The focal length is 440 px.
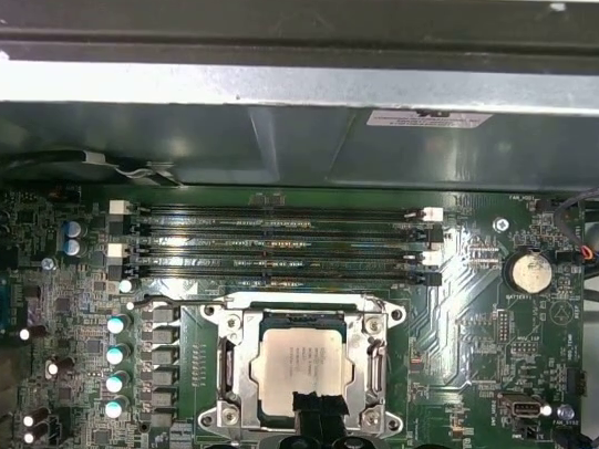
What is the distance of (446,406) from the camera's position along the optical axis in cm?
22.0

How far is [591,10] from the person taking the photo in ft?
0.247

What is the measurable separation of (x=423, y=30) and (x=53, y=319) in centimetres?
22.3

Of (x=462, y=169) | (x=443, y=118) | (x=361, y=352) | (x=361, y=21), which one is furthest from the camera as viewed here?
(x=361, y=352)

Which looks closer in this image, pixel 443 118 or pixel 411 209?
pixel 443 118

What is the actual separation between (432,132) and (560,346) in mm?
161

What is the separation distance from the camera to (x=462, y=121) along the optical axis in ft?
0.388

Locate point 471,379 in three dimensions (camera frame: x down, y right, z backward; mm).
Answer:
(80, 88, -221)

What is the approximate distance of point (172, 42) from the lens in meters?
0.075

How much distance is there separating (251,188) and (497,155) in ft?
0.383

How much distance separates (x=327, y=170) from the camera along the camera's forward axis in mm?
189

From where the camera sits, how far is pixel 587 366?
0.773 ft

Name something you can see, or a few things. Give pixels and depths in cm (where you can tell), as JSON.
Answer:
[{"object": "cpu", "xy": [303, 363], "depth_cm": 21.2}, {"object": "sticker", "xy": [426, 118]}, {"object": "green motherboard", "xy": [460, 353], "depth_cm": 22.2}]

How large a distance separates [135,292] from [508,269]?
7.50 inches

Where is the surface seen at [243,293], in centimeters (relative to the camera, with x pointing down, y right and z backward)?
(3.5, -2.9, -22.1)

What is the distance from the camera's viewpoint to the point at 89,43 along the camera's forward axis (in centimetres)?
7.5

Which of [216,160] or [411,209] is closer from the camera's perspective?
[216,160]

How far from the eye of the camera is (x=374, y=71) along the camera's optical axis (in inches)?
2.96
